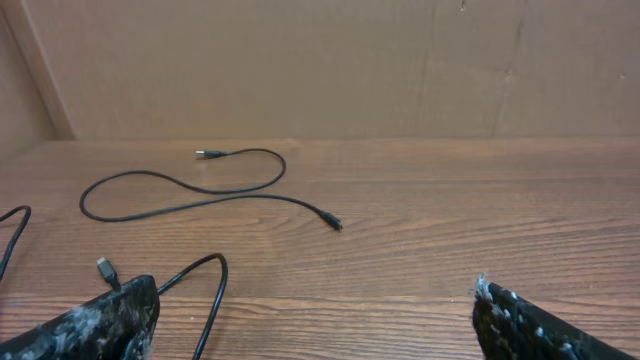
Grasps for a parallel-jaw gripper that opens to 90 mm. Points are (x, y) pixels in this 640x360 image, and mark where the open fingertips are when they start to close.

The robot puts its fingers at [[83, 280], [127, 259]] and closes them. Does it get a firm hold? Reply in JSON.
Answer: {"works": true}

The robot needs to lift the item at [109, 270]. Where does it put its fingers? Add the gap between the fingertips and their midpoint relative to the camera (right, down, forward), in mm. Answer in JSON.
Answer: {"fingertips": [[91, 283], [126, 265]], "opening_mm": 33, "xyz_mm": [-213, 95, 324]}

